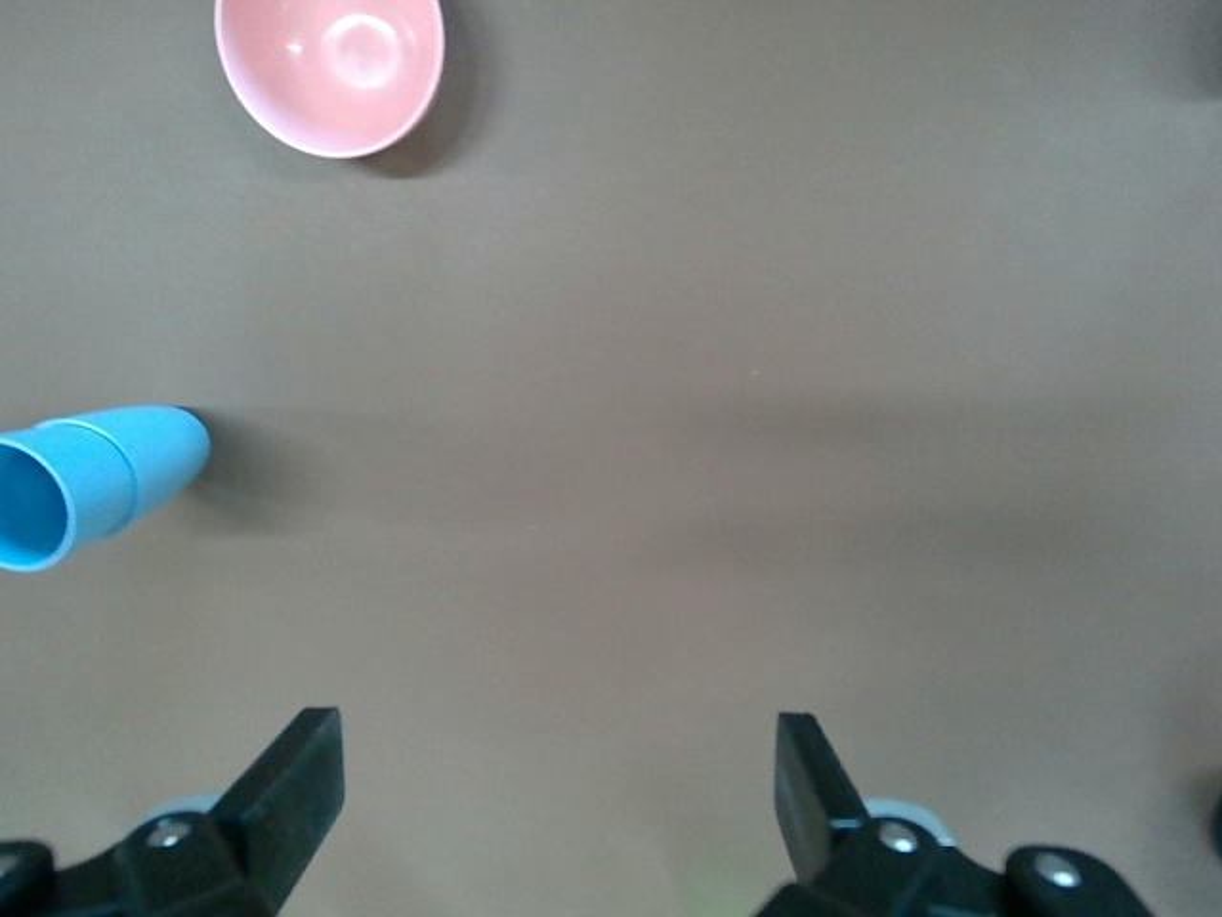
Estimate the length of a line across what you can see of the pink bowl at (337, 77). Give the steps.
True size ≈ 12.6 cm
Opposite edges: (228, 79), (438, 79)
Size in pixels = 438 - 228 = 210 px
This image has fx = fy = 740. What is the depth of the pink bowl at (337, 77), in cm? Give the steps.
Distance from the camera = focal length * true size / size in pixels = 740 * 12.6 / 210 = 44.4 cm
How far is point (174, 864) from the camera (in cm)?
9.8
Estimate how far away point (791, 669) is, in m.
0.596
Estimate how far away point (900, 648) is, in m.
0.589
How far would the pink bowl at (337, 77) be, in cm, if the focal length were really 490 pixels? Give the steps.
Distance from the camera = focal length * true size / size in pixels = 490 * 12.6 / 210 = 29.4 cm
